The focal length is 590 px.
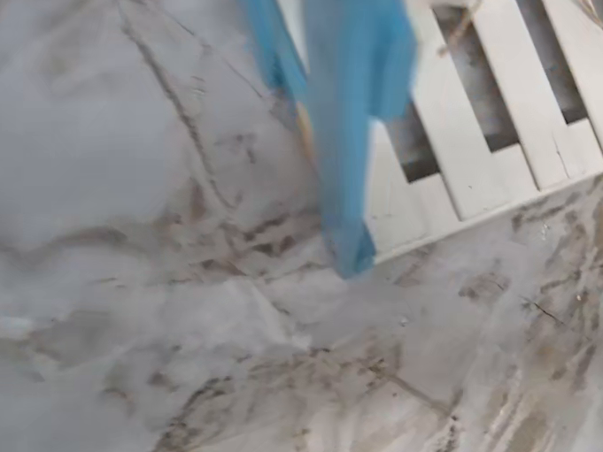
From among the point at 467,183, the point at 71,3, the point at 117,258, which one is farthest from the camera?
the point at 71,3

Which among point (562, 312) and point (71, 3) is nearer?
point (562, 312)

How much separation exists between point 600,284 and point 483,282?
0.05m

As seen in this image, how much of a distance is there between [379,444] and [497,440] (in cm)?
4.2

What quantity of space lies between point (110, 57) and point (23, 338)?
0.304ft

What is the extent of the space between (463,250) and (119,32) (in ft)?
0.46

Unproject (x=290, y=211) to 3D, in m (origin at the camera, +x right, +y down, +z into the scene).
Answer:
(-0.002, -0.004, 0.226)

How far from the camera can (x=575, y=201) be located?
218 millimetres

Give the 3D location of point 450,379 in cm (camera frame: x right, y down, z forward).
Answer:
(5.2, 5.2, 20.7)

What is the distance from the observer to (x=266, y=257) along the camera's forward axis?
22.3 centimetres

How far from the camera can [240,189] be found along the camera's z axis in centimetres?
22.9

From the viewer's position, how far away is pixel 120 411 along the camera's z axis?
8.48 inches

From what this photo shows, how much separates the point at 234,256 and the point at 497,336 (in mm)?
96

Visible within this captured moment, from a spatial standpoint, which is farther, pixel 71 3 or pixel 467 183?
pixel 71 3

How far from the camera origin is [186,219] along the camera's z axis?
228mm

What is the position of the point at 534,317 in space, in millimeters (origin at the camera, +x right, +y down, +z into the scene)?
(86, 32, 209)

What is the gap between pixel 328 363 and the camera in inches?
8.37

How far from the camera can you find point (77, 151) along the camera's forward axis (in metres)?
0.24

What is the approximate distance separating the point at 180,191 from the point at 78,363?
61 millimetres

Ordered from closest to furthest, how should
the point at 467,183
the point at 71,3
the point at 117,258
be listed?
the point at 467,183 < the point at 117,258 < the point at 71,3

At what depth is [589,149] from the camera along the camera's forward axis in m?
0.21

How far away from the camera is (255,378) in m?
0.21
